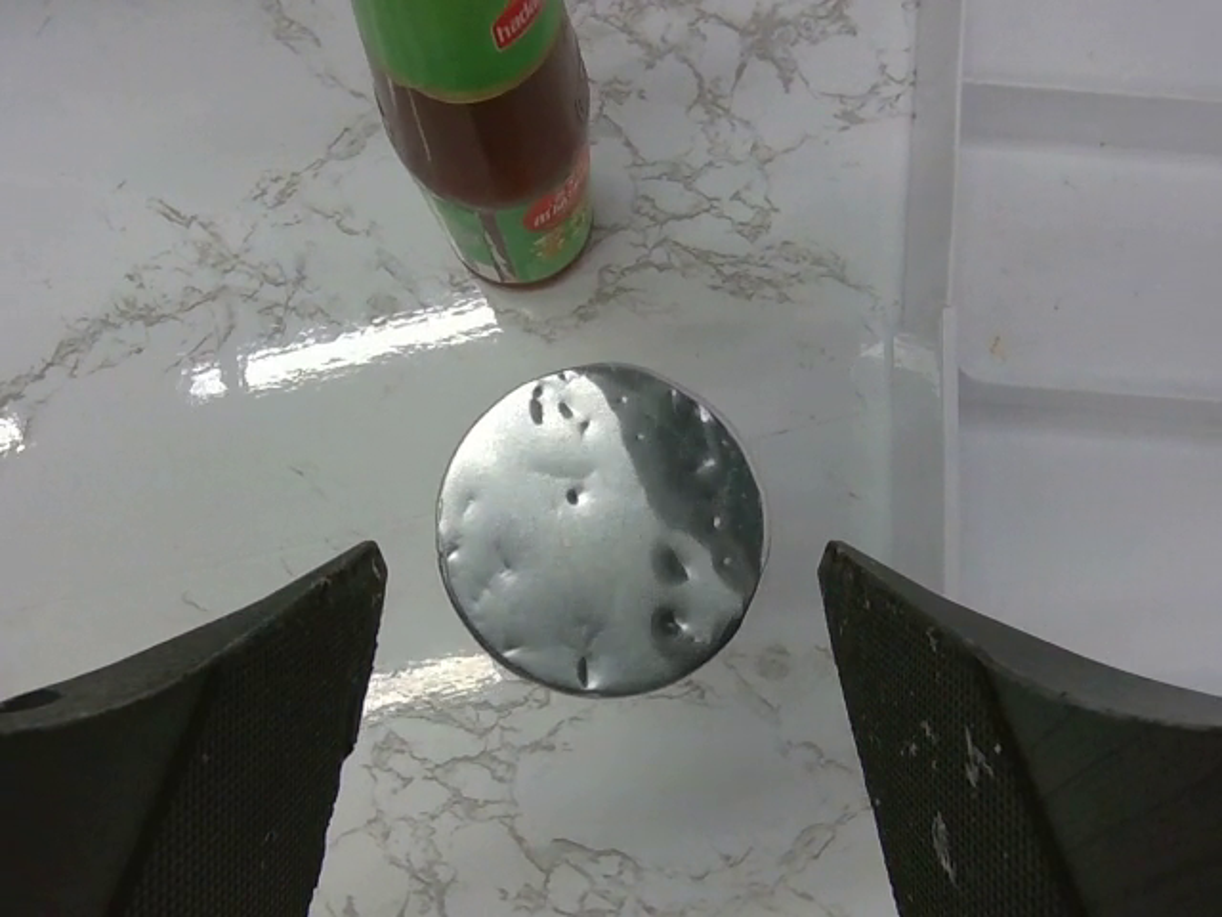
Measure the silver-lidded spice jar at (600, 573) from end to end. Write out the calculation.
Actual size ≈ 5.6 cm
Opposite edges: (600, 363), (600, 696)
Size in the image = 696 − 363 = 333 px
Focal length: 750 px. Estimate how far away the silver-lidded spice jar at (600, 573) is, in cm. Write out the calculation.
Distance = focal length × actual size / size in the image = 750 × 5.6 / 333 = 12.6 cm
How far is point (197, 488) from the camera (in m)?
0.27
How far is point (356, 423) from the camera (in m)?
0.28
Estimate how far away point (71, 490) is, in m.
0.27
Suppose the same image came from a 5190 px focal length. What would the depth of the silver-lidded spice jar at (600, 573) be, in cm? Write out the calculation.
Distance = focal length × actual size / size in the image = 5190 × 5.6 / 333 = 87.3 cm
